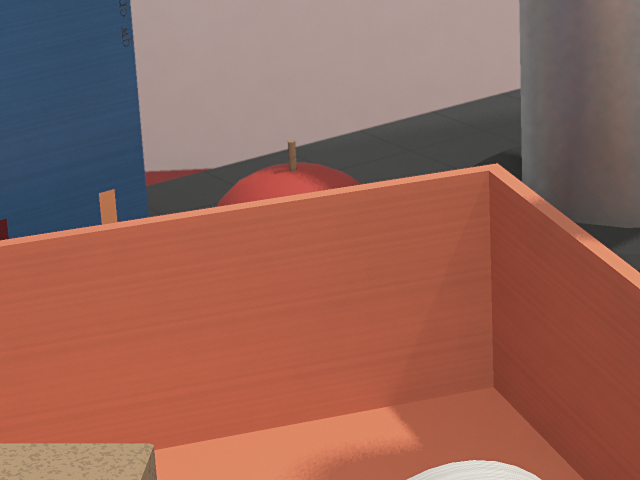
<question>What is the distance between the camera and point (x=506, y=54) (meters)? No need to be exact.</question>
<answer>~3.47 meters</answer>
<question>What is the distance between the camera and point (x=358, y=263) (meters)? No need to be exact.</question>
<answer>~0.62 meters</answer>
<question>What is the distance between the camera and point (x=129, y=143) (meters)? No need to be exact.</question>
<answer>~0.62 meters</answer>
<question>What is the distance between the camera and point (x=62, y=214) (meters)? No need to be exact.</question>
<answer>~0.62 meters</answer>
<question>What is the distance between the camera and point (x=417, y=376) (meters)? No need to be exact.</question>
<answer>~0.64 meters</answer>
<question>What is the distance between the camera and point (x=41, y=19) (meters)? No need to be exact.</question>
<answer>~0.60 meters</answer>
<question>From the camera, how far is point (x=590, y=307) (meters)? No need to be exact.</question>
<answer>~0.56 meters</answer>
